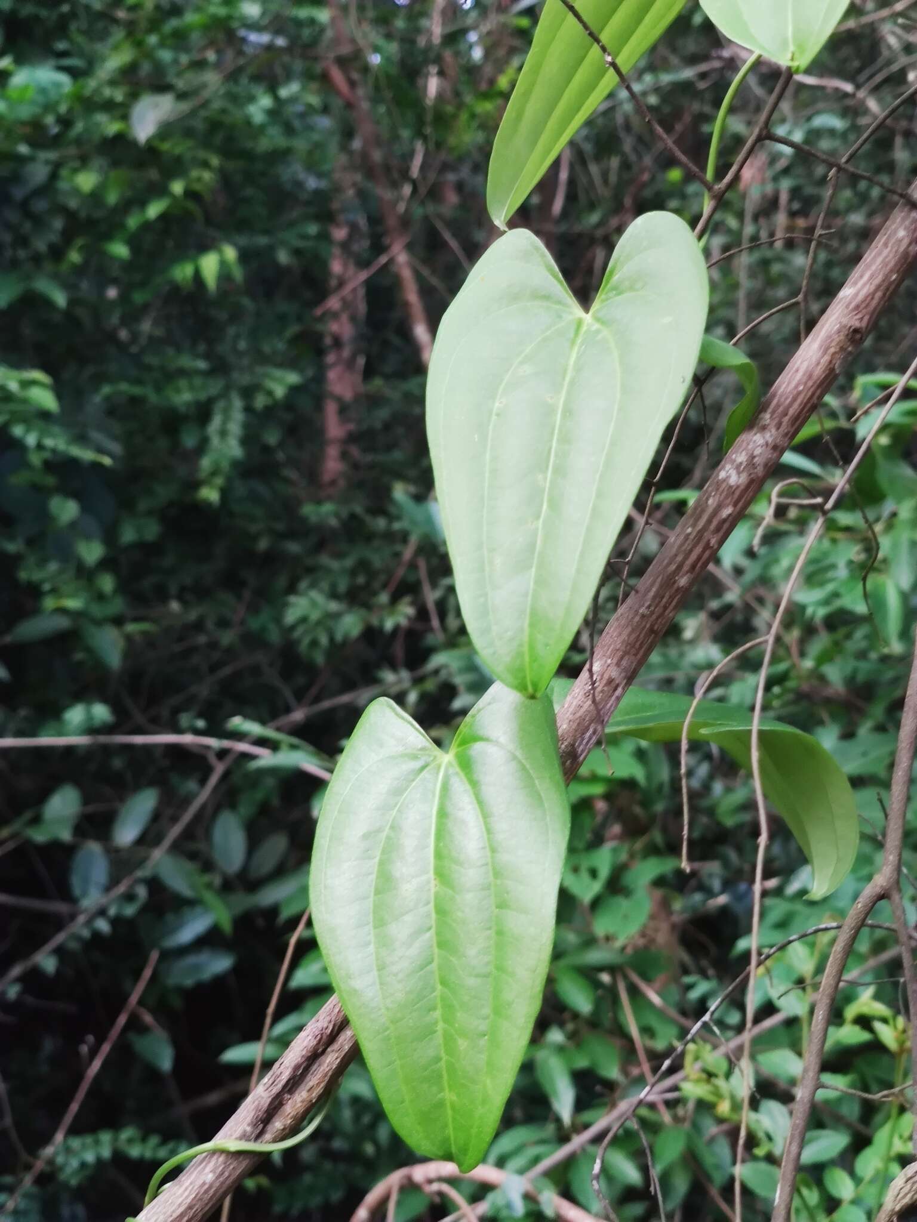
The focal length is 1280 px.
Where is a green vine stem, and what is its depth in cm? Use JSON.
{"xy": [233, 1150], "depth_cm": 35.3}
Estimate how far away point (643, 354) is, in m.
0.307
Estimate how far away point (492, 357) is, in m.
0.323
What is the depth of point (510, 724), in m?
0.341
